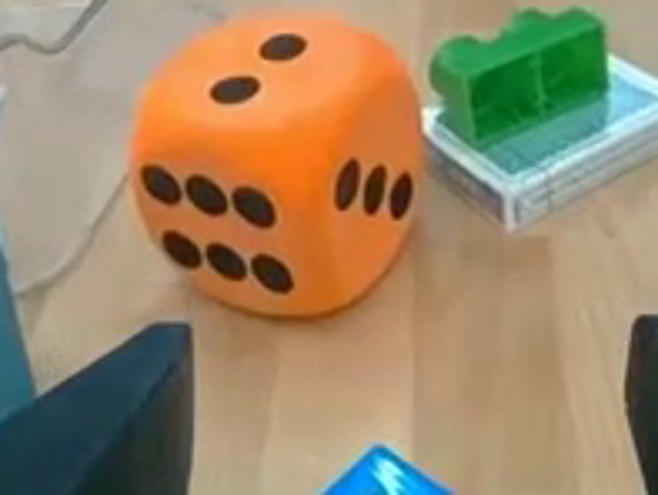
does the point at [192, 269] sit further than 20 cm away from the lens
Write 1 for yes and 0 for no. 1
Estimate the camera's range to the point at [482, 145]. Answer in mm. 413
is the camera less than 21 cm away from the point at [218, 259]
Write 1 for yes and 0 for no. 0
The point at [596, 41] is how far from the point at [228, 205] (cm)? 16.1
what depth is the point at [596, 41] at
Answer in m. 0.411
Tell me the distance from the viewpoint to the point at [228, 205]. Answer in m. 0.351
